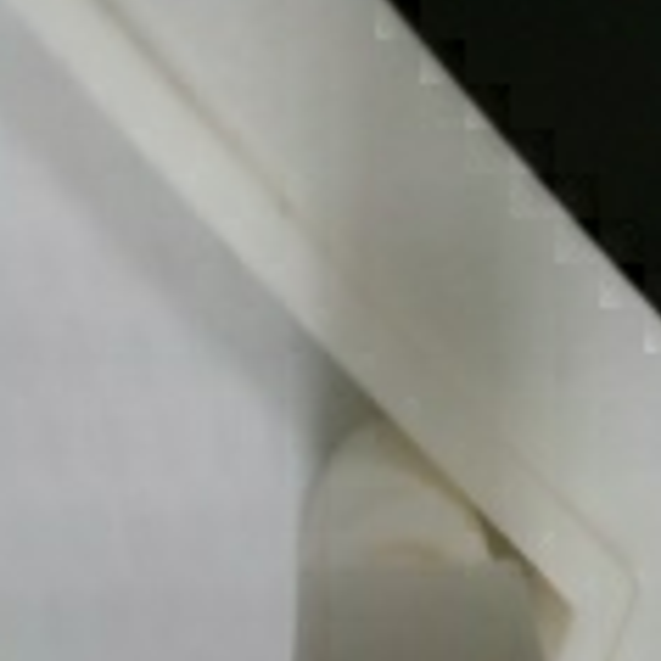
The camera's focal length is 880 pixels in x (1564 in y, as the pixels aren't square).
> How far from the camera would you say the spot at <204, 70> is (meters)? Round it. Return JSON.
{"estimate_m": 0.12}
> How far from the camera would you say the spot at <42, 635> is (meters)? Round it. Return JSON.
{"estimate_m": 0.16}
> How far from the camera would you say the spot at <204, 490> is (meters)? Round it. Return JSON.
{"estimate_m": 0.16}
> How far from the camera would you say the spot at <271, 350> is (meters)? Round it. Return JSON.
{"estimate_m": 0.15}
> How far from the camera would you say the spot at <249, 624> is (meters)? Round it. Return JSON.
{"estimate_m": 0.16}
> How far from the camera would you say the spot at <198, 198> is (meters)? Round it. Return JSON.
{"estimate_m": 0.12}
